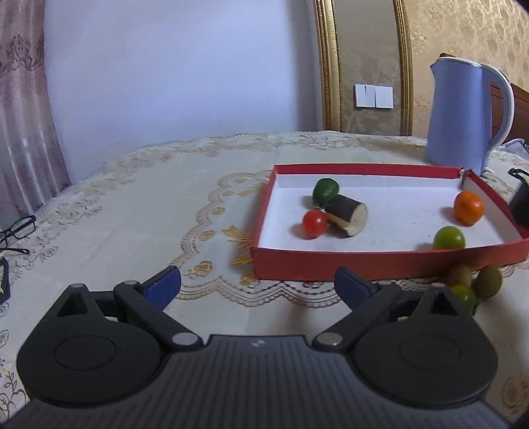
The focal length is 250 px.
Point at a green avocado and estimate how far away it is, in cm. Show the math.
Location: (326, 188)
Edges: (313, 203), (334, 180)
Span in the image = √((334 - 313)² + (203 - 180)²) = 31 px
Real span ≈ 3.8 cm
Depth = focal length × real span / span in the image = 250 × 3.8 / 31 = 30.6 cm
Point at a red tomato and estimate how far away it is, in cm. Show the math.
Location: (314, 219)
Edges: (311, 209), (317, 236)
Span in the image = √((317 - 311)² + (236 - 209)²) = 28 px
Real span ≈ 2.7 cm
Depth = focal length × real span / span in the image = 250 × 2.7 / 28 = 24.1 cm
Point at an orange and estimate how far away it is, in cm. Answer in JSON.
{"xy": [469, 207], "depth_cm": 21.7}
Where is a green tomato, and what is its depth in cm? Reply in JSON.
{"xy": [449, 237], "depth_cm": 17.5}
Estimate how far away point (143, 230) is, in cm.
29.2
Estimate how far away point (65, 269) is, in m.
0.224
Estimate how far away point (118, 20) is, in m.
0.690
